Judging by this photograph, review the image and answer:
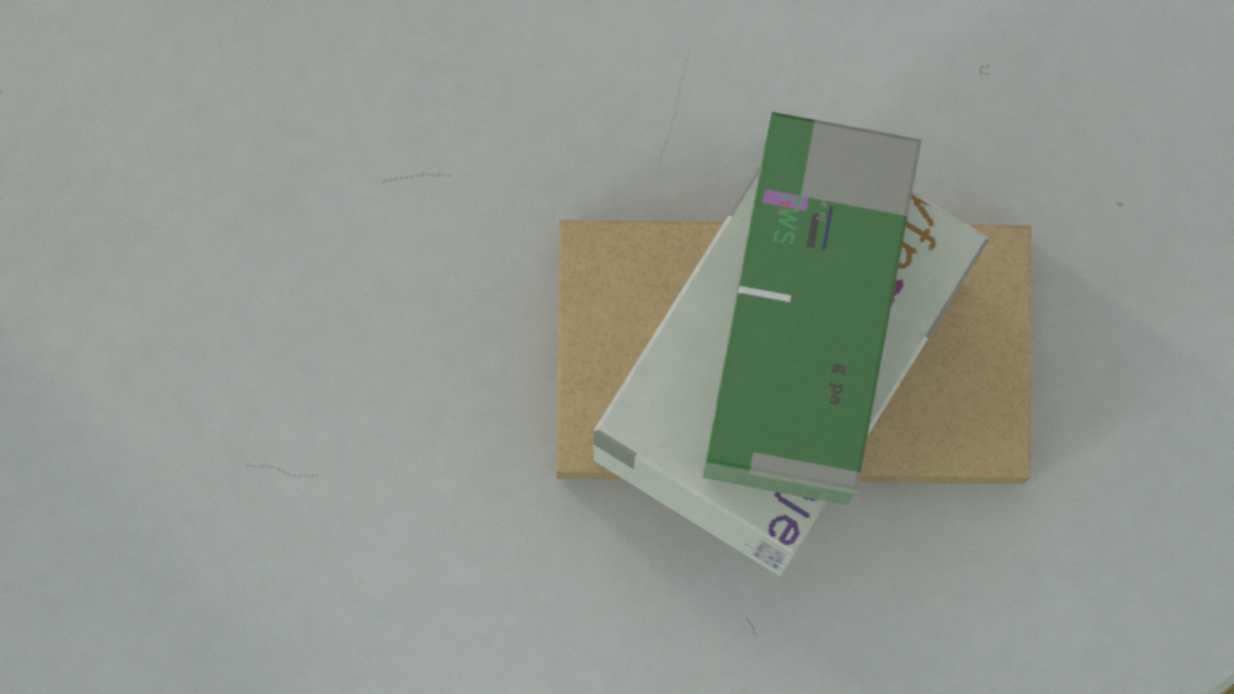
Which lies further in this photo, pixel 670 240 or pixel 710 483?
pixel 670 240

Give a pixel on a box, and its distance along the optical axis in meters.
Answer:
(812, 308), 0.910 meters

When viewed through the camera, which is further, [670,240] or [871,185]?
[670,240]

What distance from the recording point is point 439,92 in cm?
104.9

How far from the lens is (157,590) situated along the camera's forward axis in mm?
1037

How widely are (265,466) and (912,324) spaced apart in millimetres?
166

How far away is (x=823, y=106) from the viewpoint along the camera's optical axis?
1049mm

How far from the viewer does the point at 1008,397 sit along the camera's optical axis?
3.352 feet

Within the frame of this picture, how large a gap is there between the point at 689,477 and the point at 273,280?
0.457 feet

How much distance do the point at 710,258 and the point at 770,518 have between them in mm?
54

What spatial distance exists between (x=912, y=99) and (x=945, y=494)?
8.8 centimetres

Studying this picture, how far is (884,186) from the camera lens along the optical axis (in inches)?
35.92

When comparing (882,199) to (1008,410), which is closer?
(882,199)

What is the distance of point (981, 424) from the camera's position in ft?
3.350

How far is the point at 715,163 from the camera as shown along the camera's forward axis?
1047 millimetres

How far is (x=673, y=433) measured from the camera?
947mm

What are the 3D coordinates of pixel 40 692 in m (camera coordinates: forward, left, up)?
(1.034, 0.126, -0.076)

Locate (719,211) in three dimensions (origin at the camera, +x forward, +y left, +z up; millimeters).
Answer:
(1046, -23, 30)
